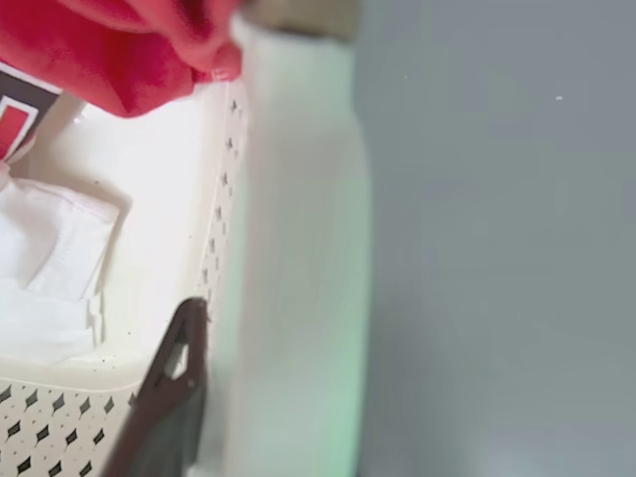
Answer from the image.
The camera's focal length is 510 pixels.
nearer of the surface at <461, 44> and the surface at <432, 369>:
the surface at <461, 44>
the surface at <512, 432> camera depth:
46 centimetres
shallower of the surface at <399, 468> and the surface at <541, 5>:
the surface at <541, 5>
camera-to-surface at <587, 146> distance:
41 centimetres
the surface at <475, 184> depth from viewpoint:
41 centimetres
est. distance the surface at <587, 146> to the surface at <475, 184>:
8 centimetres
